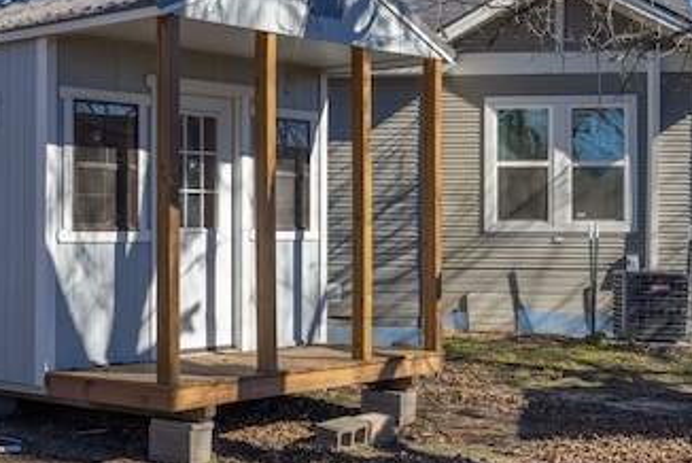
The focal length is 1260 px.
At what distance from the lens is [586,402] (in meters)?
10.5

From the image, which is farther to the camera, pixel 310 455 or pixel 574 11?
pixel 574 11

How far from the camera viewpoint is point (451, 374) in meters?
11.6

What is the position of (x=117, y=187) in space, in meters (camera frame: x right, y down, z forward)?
(-1.60, -0.30, 8.71)

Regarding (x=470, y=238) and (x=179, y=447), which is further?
(x=470, y=238)

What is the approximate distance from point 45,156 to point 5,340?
4.28ft

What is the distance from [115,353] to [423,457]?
223cm

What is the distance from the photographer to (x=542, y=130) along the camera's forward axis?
560 inches

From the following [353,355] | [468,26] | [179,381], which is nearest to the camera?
[179,381]

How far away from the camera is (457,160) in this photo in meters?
14.3

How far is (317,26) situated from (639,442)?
358cm

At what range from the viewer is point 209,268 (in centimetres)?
954

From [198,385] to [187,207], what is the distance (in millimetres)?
2150

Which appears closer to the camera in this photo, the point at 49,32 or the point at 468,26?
the point at 49,32

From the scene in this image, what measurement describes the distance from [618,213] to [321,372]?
654 cm

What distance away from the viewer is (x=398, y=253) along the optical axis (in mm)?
14507

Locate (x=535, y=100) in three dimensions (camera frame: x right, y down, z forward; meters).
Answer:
(2.09, -1.45, 14.16)

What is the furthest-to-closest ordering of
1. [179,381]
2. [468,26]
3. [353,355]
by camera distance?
[468,26] → [353,355] → [179,381]

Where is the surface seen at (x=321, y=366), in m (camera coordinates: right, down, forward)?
(-0.17, 0.93, 8.73)

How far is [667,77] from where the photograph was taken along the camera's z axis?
554 inches

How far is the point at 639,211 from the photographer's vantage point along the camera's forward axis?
14.1 meters

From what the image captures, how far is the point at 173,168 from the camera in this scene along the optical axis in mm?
7511

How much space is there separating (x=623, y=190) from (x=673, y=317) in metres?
1.50
